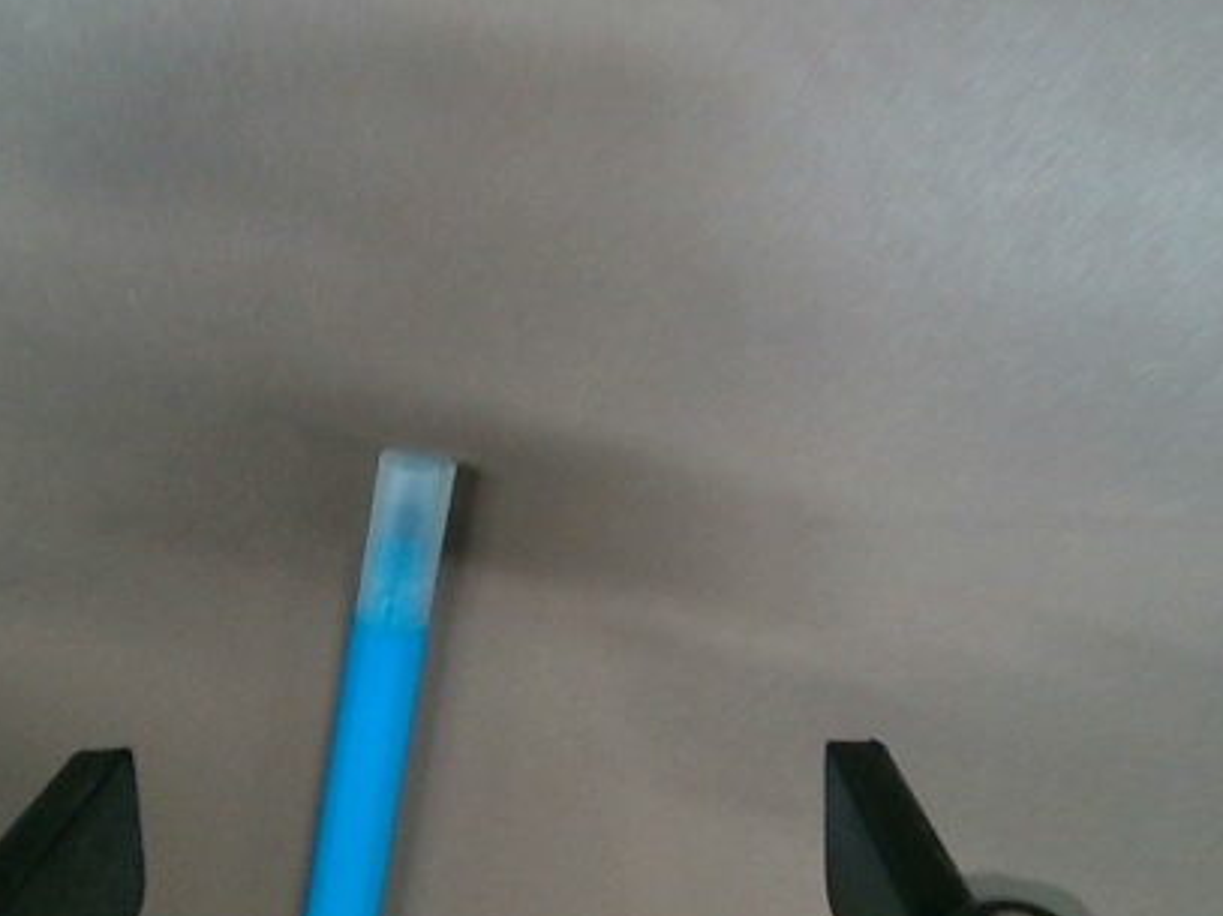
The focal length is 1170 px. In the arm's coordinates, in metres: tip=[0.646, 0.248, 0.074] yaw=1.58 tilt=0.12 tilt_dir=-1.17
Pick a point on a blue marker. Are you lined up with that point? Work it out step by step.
Blue marker: at (416, 485)
Where the gripper would land: (543, 573)
Gap right in the picture ≈ -0.024 m
Gap up in the picture ≈ 0.020 m
Picture right, in the arm's axes = (cos(yaw), sin(yaw)) = (cos(1.58), sin(1.58)) = (-0.009, 1.000)
Picture up, in the arm's axes = (-sin(yaw), cos(yaw)) = (-1.000, -0.009)
Move = gap right × picture right + gap up × picture up = -0.024 × (-0.009, 1.000) + 0.020 × (-1.000, -0.009) = (-0.020, -0.024) m
Target = tip + move = (0.646, 0.248) + (-0.020, -0.024) = (0.626, 0.224) m
Length of the move = √((-0.020)² + (-0.024)²) = 0.031 m
Lined up (within 0.02 m)? 0.031 ≥ 0.02, so no
